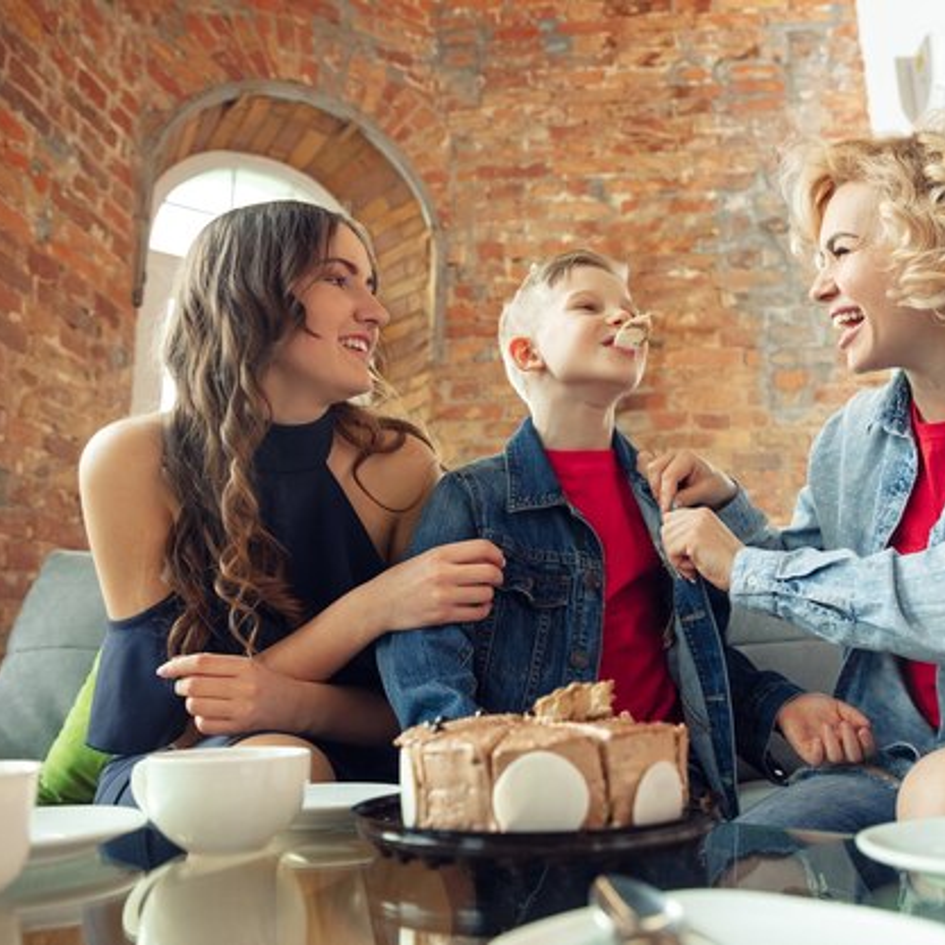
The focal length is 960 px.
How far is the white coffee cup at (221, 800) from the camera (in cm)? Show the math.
Endpoints: (130, 781), (309, 781)
Physical span: about 11.9 cm
Span in pixels = 309 - 130 = 179 px
Distance = focal length * physical span / span in pixels = 960 * 11.9 / 179 = 63.8 cm
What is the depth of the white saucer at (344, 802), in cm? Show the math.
Endpoints: (304, 793), (397, 793)
Physical span: about 7.9 cm
Span in pixels = 397 - 304 = 93 px
Distance = focal length * physical span / span in pixels = 960 * 7.9 / 93 = 81.5 cm
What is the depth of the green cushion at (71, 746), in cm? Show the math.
Endpoints: (98, 653), (46, 806)
Physical span: about 25.8 cm
Span in pixels = sqrt((98 - 46)^2 + (806 - 653)^2) = 162 px
Distance = focal length * physical span / span in pixels = 960 * 25.8 / 162 = 152.9 cm
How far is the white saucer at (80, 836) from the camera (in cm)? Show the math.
Endpoints: (29, 830), (147, 825)
Physical span: about 8.6 cm
Span in pixels = sqrt((147 - 29)^2 + (830 - 825)^2) = 118 px
Distance = focal length * physical span / span in pixels = 960 * 8.6 / 118 = 70.0 cm
